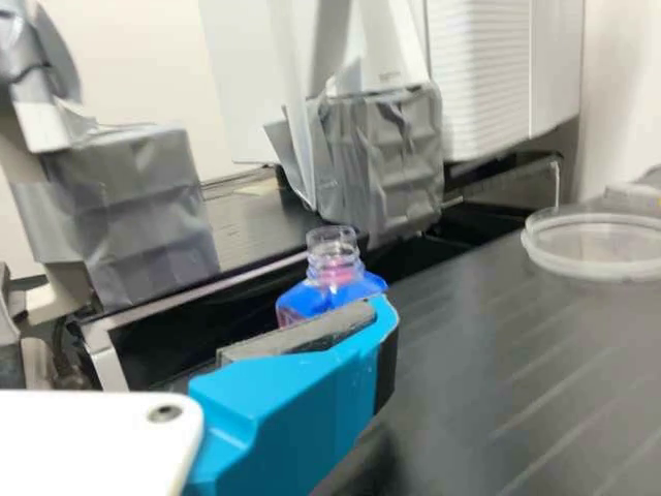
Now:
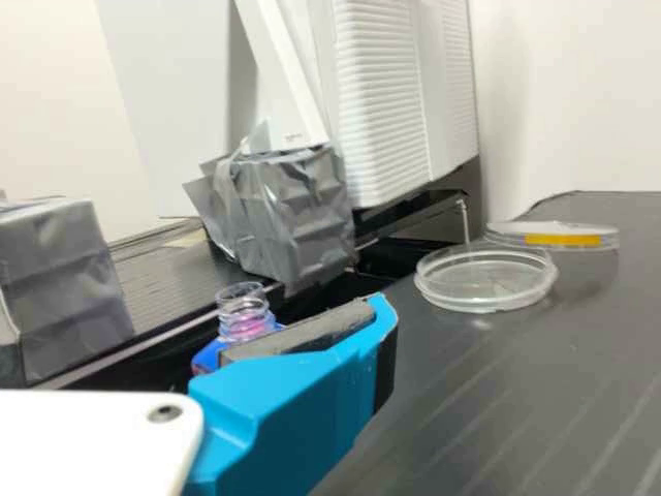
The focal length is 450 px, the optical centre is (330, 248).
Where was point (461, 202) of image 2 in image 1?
[555, 164]
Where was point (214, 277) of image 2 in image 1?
[288, 226]
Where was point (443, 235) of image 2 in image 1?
[528, 201]
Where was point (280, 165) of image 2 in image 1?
[376, 105]
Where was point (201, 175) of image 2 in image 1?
[283, 117]
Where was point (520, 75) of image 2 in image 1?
[639, 25]
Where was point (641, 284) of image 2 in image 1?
out of view
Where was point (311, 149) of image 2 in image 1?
[408, 89]
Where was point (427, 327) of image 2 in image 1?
[540, 287]
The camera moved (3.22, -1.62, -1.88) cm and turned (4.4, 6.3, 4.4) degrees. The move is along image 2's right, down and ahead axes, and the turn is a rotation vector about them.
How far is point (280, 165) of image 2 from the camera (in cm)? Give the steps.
Same point in image 1: (376, 105)
Lens distortion: small
Without the rotation = (376, 105) rotated by (-4.4, -6.3, -4.4) degrees = (316, 142)
Parallax in x = 316 − 280 = 36 px
Pixels from centre = 316 − 330 = -14 px
Depth = (focal length × move right − pixels from centre × move ahead) ÷ parallax = (450 × 3.22 − (-14) × (-1.88)) ÷ 36 = (1449 − 26.32) ÷ 36 = 1422.68 ÷ 36 = 39.5 cm
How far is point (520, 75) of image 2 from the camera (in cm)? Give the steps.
Same point in image 1: (639, 25)
Lens distortion: small
Without the rotation = (639, 25) rotated by (-4.4, -6.3, -4.4) degrees = (548, 60)
Parallax in x = 548 − 520 = 28 px
Pixels from centre = 548 − 330 = 218 px
Depth = (focal length × move right − pixels from centre × move ahead) ÷ parallax = (450 × 3.22 − 218 × (-1.88)) ÷ 28 = (1449 − (-409.84)) ÷ 28 = 1858.84 ÷ 28 = 66.4 cm
